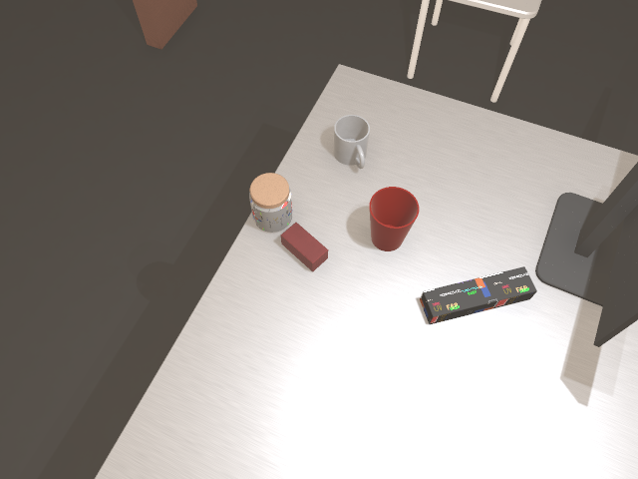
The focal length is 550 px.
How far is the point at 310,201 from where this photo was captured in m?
1.119

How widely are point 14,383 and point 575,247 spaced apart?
1741 mm

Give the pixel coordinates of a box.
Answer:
(477, 295)

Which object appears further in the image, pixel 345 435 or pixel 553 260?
pixel 553 260

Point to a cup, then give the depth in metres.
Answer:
(392, 214), 1.061 metres

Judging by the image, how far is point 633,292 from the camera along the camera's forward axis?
0.756 meters

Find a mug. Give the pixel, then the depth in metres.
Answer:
[351, 132], 1.176 metres

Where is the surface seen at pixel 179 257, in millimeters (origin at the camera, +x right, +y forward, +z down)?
(-522, 2037, 69)

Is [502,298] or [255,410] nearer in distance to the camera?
[255,410]

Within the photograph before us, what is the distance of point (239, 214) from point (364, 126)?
108.2 cm

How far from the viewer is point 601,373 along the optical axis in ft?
3.121

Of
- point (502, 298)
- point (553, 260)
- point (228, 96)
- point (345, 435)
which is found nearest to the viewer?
point (345, 435)

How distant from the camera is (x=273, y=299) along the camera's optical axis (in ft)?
3.317

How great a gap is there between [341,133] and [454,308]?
1.457 feet

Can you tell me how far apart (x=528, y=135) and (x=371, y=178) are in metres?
0.364

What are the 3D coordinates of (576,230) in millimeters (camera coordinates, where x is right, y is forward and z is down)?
(497, 1079, -18)

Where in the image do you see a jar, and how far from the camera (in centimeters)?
(271, 202), 99.7 centimeters

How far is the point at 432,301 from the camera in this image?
0.971 m

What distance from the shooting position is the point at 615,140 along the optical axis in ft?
7.632

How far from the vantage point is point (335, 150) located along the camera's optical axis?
115.0 centimetres

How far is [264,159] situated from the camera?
226.6 centimetres
